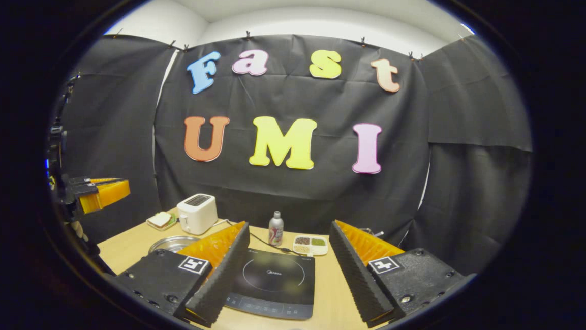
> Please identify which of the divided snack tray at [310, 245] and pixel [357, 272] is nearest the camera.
pixel [357, 272]
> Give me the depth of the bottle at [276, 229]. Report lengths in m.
approximately 0.658 m
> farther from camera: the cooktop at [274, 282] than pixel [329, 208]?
no
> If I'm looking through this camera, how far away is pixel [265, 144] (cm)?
approximately 93.6 cm
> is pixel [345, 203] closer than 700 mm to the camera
no
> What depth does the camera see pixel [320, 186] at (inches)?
approximately 35.5 in
